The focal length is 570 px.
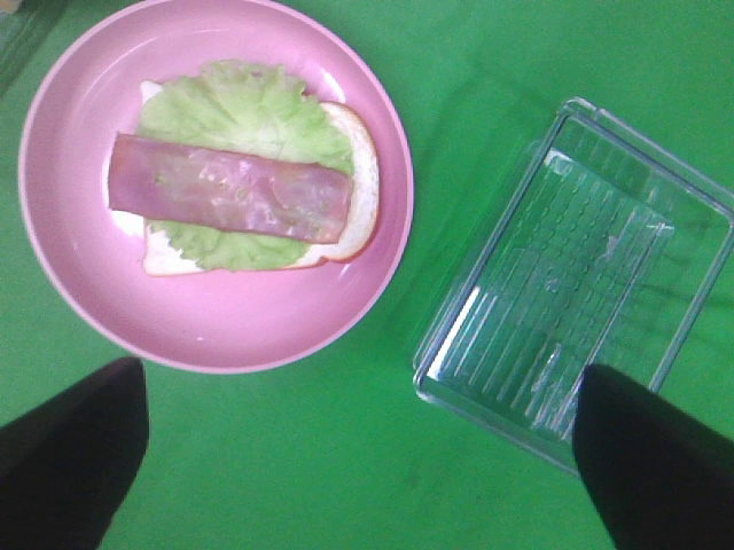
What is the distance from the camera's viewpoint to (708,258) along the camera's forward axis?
39.7cm

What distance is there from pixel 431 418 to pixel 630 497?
0.27 m

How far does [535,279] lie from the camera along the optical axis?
1.231 feet

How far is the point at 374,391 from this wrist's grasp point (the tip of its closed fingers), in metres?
0.24

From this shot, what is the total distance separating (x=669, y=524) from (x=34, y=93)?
34.5 cm

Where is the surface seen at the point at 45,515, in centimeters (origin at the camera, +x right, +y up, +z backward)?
(-4.6, -3.7, -8.3)

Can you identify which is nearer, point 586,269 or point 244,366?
point 244,366

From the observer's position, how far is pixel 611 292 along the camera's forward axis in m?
0.39

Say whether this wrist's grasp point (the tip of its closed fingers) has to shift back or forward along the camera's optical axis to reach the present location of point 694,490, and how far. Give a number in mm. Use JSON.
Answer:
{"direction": "back", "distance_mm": 35}

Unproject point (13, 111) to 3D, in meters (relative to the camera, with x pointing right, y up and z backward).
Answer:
(-0.192, 0.078, -0.314)

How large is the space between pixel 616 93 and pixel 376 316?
0.706 ft

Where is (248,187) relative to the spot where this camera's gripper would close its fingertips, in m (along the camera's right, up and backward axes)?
(-0.065, 0.068, -0.191)

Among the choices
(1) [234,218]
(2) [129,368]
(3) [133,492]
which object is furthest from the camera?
(3) [133,492]

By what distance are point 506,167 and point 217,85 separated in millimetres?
183

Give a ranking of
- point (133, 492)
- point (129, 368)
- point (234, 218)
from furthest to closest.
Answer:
1. point (133, 492)
2. point (234, 218)
3. point (129, 368)

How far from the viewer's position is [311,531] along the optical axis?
35.6 centimetres

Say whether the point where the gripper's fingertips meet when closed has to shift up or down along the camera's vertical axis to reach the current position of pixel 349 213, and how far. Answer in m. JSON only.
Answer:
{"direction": "up", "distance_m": 0.055}

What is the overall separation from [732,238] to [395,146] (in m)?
0.21

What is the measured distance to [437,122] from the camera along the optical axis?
0.36 metres

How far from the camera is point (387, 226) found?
33.6 centimetres

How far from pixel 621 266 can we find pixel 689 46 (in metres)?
0.15

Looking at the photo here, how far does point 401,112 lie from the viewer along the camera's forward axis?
0.35 metres

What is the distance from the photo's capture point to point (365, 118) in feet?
1.09

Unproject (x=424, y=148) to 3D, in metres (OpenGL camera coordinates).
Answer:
(0.036, 0.066, -0.357)

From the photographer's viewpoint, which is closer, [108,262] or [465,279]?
[108,262]

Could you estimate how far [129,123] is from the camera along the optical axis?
12.64 inches

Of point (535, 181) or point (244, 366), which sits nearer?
point (244, 366)
